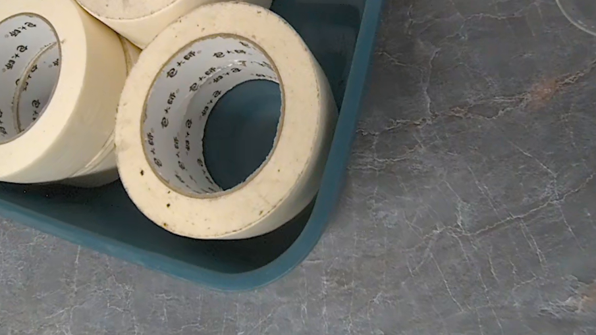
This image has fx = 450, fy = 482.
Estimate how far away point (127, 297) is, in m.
0.304
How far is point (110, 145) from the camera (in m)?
0.286
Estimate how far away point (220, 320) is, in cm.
27.8
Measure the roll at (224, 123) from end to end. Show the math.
True span ≈ 11.2 cm
Edge pixels: (195, 238), (254, 6)
Span in pixels = sqrt((254 - 195)^2 + (238 - 6)^2) = 239 px
